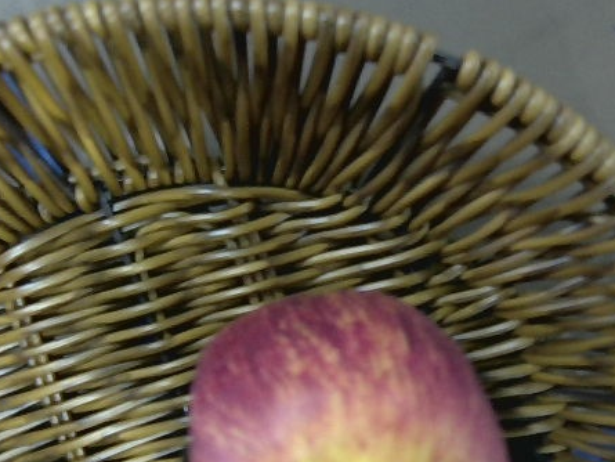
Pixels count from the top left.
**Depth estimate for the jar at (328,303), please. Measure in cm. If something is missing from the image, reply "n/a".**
n/a

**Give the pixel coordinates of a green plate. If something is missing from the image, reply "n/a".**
n/a

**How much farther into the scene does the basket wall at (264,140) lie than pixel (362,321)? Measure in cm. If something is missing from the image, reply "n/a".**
I'd say 3.5 cm.

